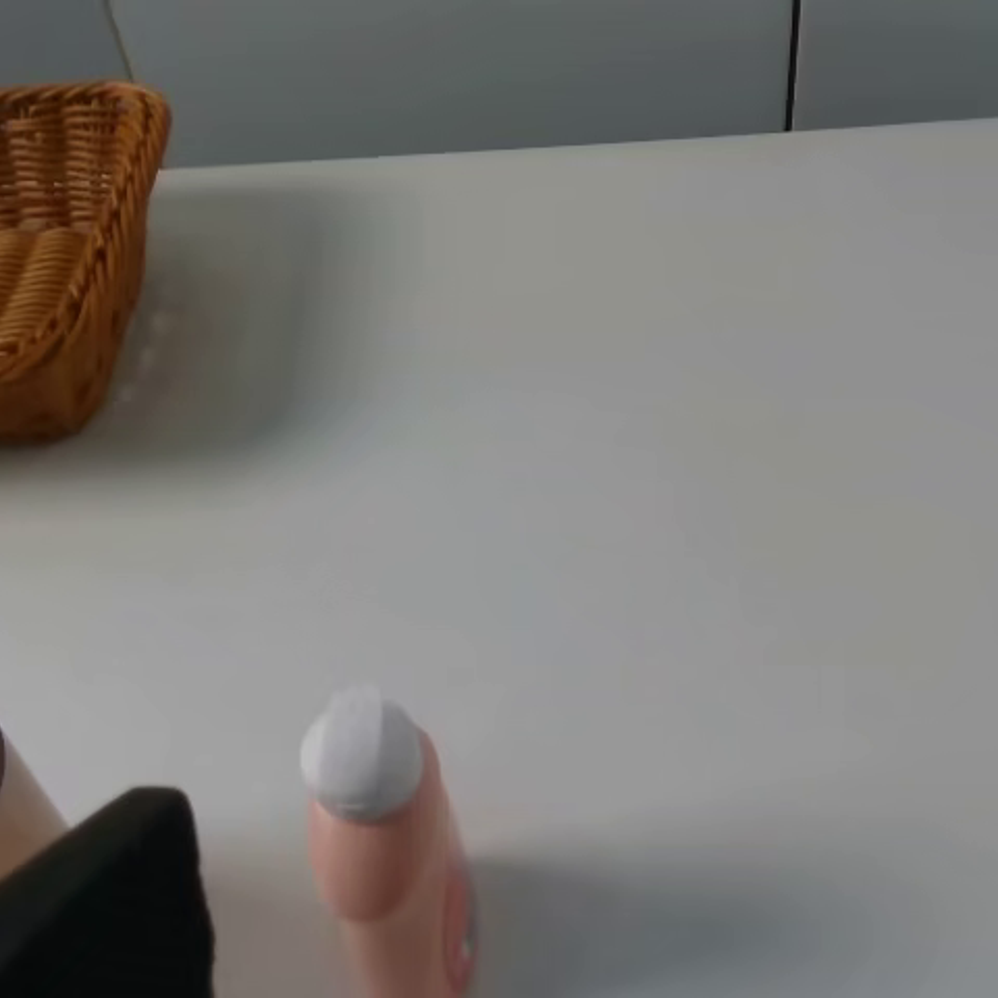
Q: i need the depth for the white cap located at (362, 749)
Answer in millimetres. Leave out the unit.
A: 302
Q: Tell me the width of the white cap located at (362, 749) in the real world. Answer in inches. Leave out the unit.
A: 1.2
